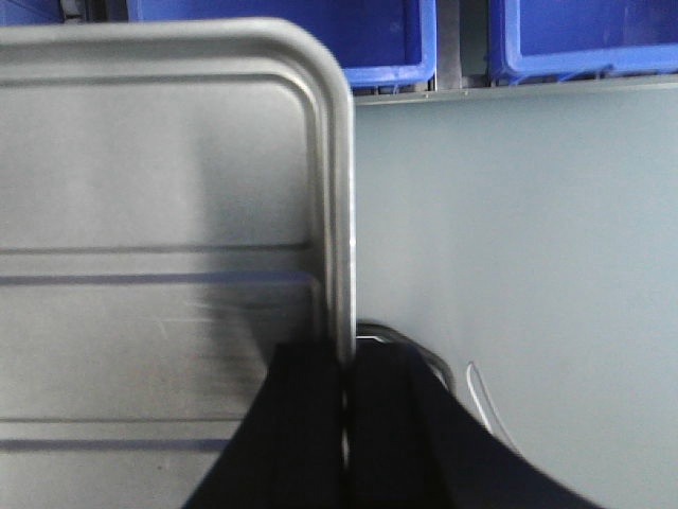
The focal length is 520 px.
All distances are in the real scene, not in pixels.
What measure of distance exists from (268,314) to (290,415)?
43 millimetres

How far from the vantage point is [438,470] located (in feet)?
0.231

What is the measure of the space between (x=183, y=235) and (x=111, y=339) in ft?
0.109

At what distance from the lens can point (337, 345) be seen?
4.53 inches

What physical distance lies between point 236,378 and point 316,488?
6.6 cm

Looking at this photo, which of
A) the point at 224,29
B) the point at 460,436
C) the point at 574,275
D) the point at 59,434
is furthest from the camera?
the point at 574,275

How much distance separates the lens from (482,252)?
93.1cm

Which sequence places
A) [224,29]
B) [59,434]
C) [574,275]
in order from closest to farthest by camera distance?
[224,29] < [59,434] < [574,275]

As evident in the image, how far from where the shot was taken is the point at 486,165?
0.919m

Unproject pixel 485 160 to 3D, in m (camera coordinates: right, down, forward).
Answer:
(0.257, -0.133, 0.919)

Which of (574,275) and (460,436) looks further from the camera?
(574,275)

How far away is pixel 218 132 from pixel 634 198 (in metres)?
0.959

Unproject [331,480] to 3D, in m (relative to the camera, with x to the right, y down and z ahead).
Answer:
(-0.001, 0.033, 0.072)

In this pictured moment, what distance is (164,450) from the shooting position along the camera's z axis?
0.139 m

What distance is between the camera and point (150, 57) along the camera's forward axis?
0.374ft

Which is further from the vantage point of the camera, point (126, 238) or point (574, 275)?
point (574, 275)

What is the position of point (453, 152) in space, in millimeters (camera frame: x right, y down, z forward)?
(202, -148, 920)

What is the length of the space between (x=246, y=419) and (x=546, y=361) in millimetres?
952

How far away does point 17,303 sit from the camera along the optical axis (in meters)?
0.130

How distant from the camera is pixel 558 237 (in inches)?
36.27

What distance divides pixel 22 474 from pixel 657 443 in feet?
3.531

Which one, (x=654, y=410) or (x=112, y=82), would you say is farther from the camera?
(x=654, y=410)

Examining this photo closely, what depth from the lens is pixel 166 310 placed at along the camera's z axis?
0.424 ft
